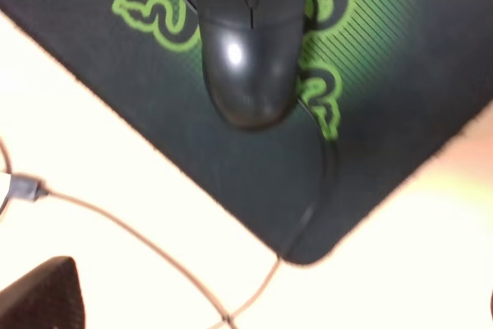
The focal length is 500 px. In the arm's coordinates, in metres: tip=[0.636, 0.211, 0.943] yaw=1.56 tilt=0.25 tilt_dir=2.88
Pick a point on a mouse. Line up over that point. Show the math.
Mouse: at (251, 5)
Going straight down, the gripper lands at: (251, 164)
Gap right in the image ≈ -0.001 m
Gap up in the image ≈ 0.090 m
Image right, in the arm's axes = (cos(yaw), sin(yaw)) = (cos(1.56), sin(1.56)) = (0.011, 1.000)
Image up, in the arm's axes = (-sin(yaw), cos(yaw)) = (-1.000, 0.011)
Move = gap right × image right + gap up × image up = -0.001 × (0.011, 1.000) + 0.090 × (-1.000, 0.011) = (-0.090, 0.000) m
Goal = tip + move = (0.636, 0.211) + (-0.090, 0.000) = (0.546, 0.211) m
Length of the move = √((-0.090)² + 0.000²) = 0.090 m
Lined up to begin with (within 0.02 m)? 0.090 ≥ 0.02, so no
